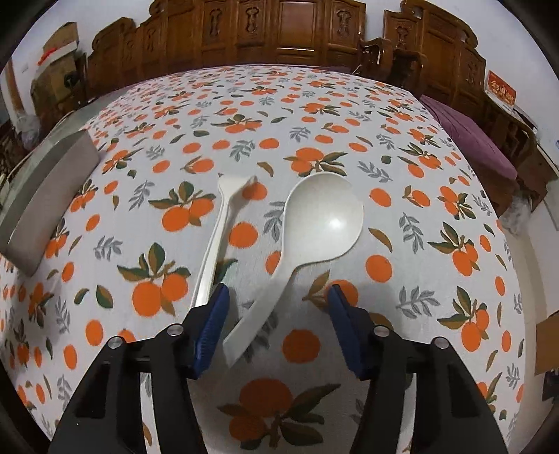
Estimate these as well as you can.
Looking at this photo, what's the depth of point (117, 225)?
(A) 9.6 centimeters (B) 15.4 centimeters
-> B
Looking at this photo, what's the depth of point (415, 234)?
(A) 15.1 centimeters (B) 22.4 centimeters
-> A
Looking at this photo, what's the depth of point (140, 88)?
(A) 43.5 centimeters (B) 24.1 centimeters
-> A
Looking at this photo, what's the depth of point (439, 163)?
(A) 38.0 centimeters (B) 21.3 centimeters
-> B
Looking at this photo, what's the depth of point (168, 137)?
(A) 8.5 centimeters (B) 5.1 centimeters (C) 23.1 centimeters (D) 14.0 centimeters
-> C
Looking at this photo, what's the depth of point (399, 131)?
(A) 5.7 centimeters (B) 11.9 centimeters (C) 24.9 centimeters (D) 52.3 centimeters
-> C
